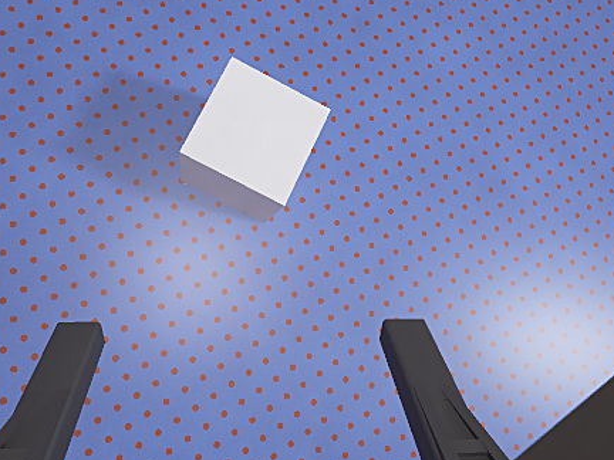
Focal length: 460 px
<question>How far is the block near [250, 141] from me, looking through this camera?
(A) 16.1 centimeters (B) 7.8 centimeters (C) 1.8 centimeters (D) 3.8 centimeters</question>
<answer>A</answer>
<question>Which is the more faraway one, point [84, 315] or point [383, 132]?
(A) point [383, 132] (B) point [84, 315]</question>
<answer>A</answer>
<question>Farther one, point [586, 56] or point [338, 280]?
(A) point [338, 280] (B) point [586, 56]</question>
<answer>B</answer>
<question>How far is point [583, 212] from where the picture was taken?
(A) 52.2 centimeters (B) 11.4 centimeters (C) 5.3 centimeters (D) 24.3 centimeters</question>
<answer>D</answer>
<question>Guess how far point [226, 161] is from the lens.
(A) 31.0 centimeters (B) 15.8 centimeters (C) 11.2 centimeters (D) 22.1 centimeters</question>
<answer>B</answer>
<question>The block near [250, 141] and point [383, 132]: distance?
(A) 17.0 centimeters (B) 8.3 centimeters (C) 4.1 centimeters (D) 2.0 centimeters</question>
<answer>B</answer>
